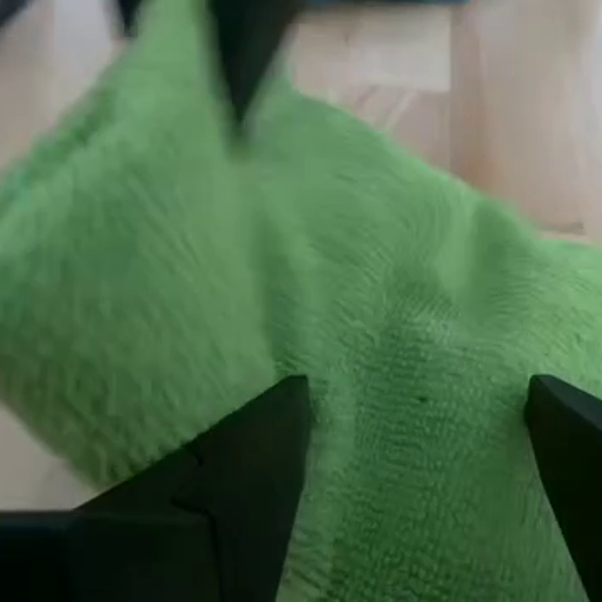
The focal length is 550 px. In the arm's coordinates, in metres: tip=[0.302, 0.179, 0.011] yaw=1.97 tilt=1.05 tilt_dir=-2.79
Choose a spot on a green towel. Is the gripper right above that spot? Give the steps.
Green towel: at (180, 264)
Where the gripper would land: (424, 414)
Error right in the image ≈ -0.046 m
Error up in the image ≈ 0.007 m
Image right, in the arm's axes = (cos(yaw), sin(yaw)) = (cos(1.97), sin(1.97)) = (-0.389, 0.921)
Image up, in the arm's axes = (-sin(yaw), cos(yaw)) = (-0.921, -0.389)
Move = error right × image right + error up × image up = -0.046 × (-0.389, 0.921) + 0.007 × (-0.921, -0.389) = (0.011, -0.045) m
Goal = tip + move = (0.302, 0.179) + (0.011, -0.045) = (0.313, 0.134) m
Distance to move = √(0.011² + (-0.045)²) = 0.046 m
Lined up (within 0.02 m)? 0.046 ≥ 0.02, so no
